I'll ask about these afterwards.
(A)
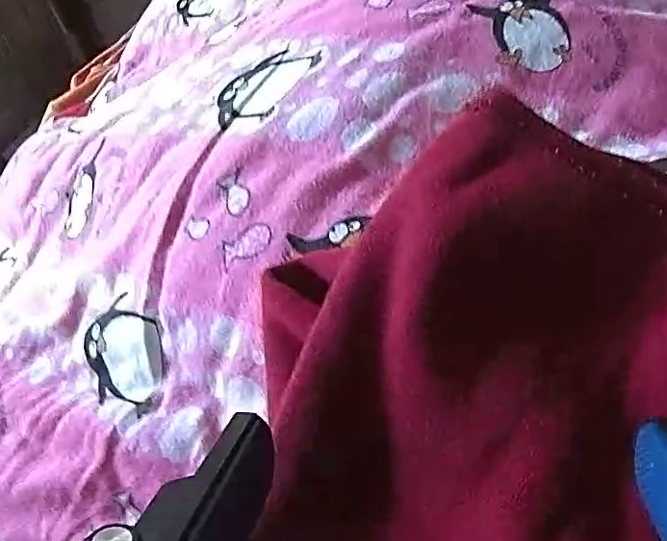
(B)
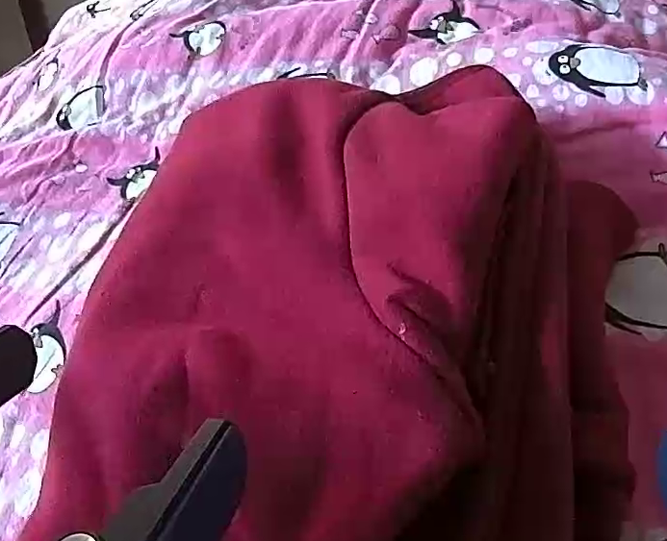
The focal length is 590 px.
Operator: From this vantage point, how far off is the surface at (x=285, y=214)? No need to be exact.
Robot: 215 mm
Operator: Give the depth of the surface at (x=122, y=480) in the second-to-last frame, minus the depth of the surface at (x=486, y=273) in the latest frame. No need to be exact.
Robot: 50 mm
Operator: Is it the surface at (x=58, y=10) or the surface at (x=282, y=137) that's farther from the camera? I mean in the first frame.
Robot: the surface at (x=58, y=10)
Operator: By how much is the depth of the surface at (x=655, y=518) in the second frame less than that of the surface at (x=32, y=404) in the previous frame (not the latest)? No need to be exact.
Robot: 94 mm
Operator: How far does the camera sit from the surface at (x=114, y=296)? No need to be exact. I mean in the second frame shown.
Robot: 212 mm
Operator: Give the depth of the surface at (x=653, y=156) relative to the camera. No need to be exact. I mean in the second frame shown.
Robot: 248 mm
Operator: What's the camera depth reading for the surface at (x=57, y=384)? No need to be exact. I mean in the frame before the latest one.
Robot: 249 mm
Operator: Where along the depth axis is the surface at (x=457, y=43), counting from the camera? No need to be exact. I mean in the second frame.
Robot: 347 mm
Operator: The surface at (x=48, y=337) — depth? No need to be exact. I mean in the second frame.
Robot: 289 mm
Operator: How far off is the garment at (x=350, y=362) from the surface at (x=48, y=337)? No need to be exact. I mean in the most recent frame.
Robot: 209 mm
